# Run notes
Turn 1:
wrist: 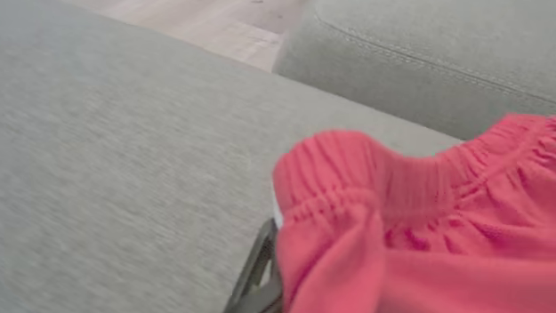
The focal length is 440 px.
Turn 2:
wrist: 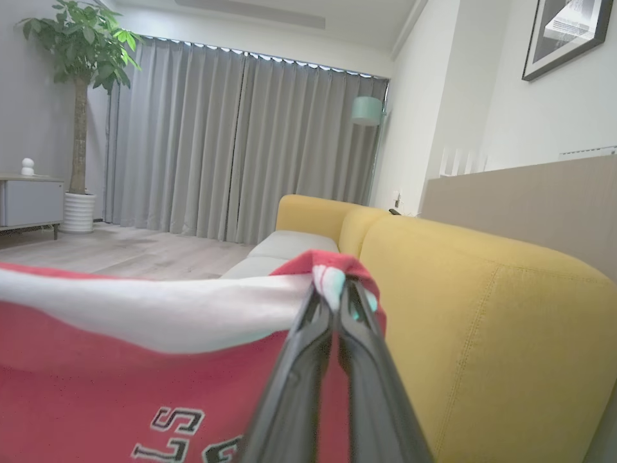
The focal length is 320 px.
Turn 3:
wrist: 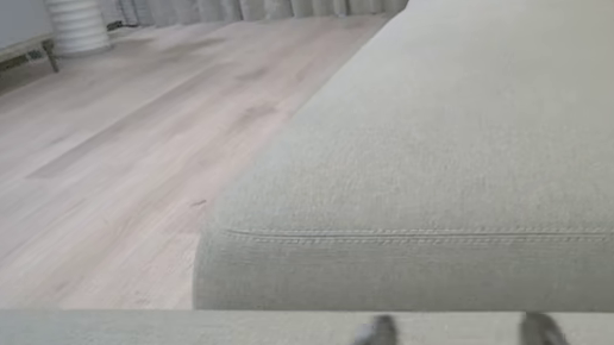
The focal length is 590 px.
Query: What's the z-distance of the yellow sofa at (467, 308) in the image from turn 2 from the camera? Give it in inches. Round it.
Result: 20 in
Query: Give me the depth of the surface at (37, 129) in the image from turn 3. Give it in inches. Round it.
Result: 86 in
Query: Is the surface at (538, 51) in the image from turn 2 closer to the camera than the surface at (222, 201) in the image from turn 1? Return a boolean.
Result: false
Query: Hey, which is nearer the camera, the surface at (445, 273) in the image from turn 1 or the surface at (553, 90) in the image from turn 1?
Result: the surface at (445, 273) in the image from turn 1
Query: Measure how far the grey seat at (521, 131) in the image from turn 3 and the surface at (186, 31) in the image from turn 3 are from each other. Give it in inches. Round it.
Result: 128 in
